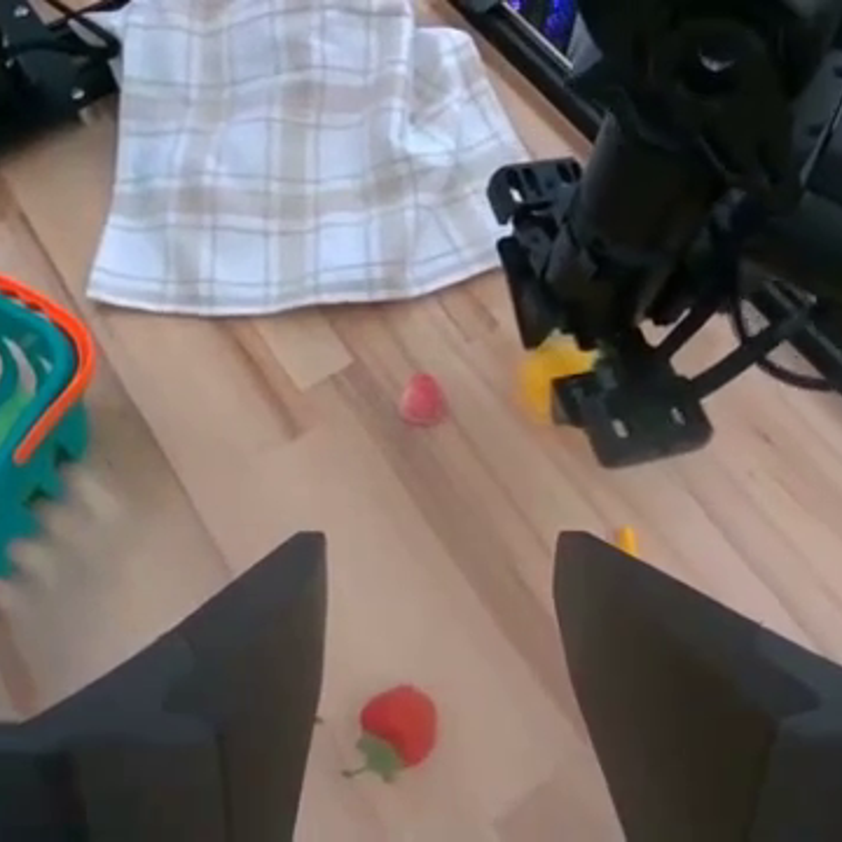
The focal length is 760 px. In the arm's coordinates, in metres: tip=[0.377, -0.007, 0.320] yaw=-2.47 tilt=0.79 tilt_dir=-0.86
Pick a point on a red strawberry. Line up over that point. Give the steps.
Red strawberry: at (398, 714)
Going straight down, the gripper lands at: (424, 709)
Error right in the image: about -0.013 m
Error up in the image: about -0.002 m
Image right, in the arm's axes = (cos(yaw), sin(yaw)) = (cos(-2.47), sin(-2.47)) = (-0.783, -0.622)
Image up, in the arm's axes = (-sin(yaw), cos(yaw)) = (0.622, -0.783)
Move = error right * image right + error up * image up = -0.013 * (-0.783, -0.622) + (-0.002) * (0.622, -0.783) = (0.009, 0.010) m
Goal = tip + move = (0.377, -0.007) + (0.009, 0.010) = (0.386, 0.003) m
Length of the move = sqrt(0.009^2 + 0.010^2) = 0.013 m
Lined up before the move (within 0.02 m)? 0.013 < 0.02, so yes
